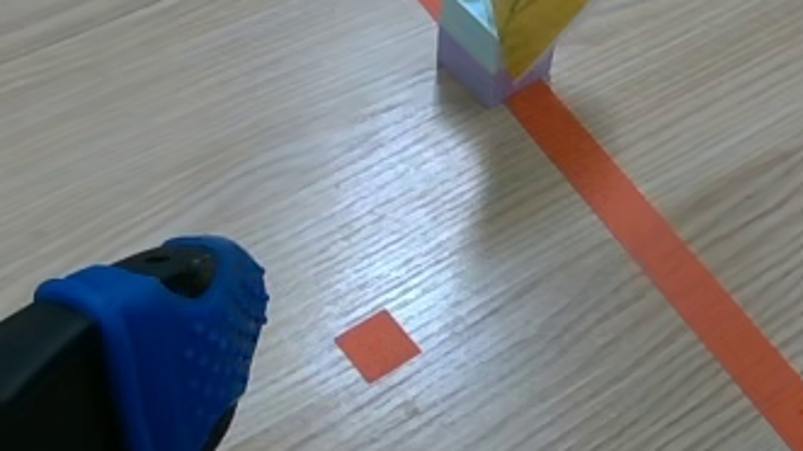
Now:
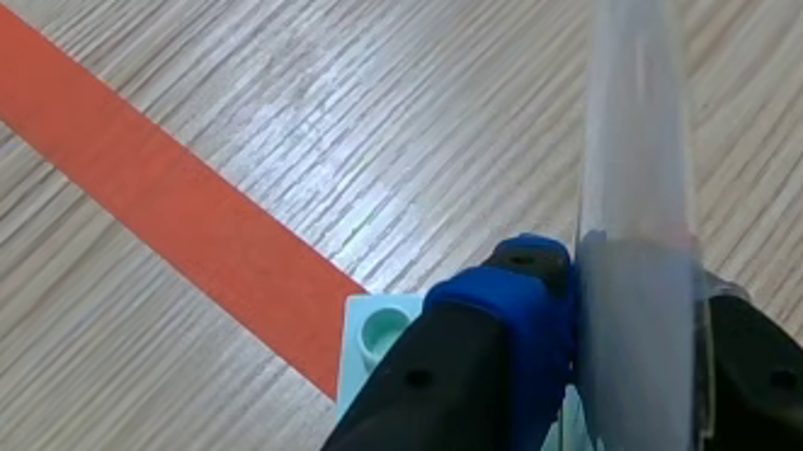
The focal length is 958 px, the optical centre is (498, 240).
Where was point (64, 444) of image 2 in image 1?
[326, 26]
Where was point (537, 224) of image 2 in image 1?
hidden
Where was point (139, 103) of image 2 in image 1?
out of view
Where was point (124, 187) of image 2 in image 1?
out of view
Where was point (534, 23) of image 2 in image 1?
out of view
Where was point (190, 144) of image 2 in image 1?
out of view
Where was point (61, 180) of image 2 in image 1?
out of view
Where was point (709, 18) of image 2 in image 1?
out of view
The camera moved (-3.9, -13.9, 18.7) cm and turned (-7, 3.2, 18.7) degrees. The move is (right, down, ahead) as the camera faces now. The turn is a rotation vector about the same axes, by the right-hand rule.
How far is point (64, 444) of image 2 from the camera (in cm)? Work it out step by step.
Match in image 1: (326, 26)
Lens distortion: small
Corrected for the turn = (326, 26) rotated by (7, -3.2, -18.7) degrees = (182, -23)
Parallax in y = -23 - 444 = -467 px
Pixels from centre = -23 - 240 = -263 px
Depth = (focal length * move down - pixels from centre * move ahead) / parallax = (958 * (-13.9) - (-263) * 18.7) / (-467) = (-13316.2 - (-4918.1)) / (-467) = -8398.1 / (-467) = 18.0 cm
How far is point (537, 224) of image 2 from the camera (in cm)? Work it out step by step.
Match in image 1: hidden, so can't triangulate
Depth by eye ~ 19.2 cm
